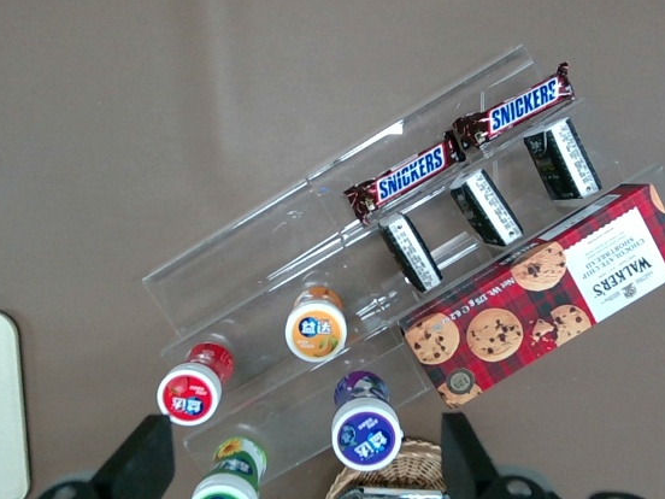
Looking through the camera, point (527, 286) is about 40.9 cm away.
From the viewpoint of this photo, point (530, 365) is 58.4 cm away.
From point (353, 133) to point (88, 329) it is 40.1 cm.
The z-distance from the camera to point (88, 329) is 59.3 cm.
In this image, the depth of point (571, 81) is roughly 55.1 cm.
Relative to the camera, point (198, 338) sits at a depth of 53.8 cm.
